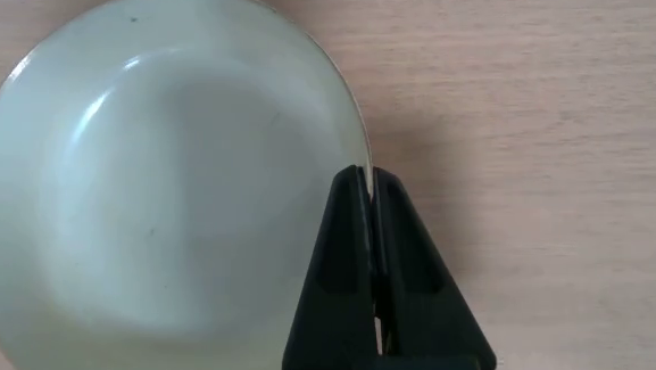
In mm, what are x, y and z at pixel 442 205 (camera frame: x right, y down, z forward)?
(39, 7, 127)

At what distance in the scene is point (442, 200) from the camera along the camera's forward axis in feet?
0.42

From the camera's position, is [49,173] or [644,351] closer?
[644,351]

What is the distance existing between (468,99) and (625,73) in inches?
2.11

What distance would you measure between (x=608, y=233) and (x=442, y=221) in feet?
0.18

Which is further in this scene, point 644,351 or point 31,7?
point 31,7

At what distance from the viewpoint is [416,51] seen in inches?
5.32

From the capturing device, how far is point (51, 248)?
0.15 meters

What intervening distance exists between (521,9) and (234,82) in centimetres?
11.1

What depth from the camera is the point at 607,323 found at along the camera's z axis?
115mm

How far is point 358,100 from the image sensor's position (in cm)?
13.6

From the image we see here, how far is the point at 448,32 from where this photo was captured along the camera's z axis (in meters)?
0.14

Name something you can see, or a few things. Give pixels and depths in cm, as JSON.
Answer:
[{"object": "dish", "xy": [171, 180], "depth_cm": 15.6}]

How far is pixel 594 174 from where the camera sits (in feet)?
0.40

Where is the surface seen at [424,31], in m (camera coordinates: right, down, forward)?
(0.036, -0.056, 0.136)

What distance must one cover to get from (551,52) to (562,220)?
0.06 m

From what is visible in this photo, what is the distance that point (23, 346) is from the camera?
136 mm

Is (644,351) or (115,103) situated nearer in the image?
(644,351)
